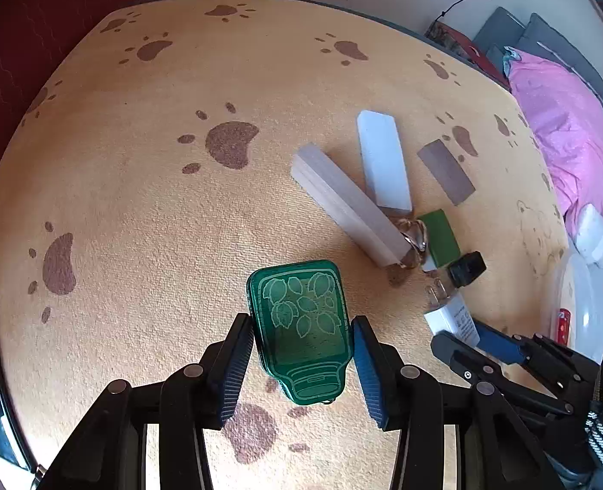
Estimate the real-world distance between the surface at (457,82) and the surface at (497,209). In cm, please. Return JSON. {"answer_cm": 20.9}
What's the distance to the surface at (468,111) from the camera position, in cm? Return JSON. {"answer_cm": 26.6}
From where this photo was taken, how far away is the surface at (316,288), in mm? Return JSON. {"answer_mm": 115}
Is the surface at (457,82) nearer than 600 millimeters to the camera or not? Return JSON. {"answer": true}
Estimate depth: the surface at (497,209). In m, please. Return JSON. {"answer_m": 0.226}
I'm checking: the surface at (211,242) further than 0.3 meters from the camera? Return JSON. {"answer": false}
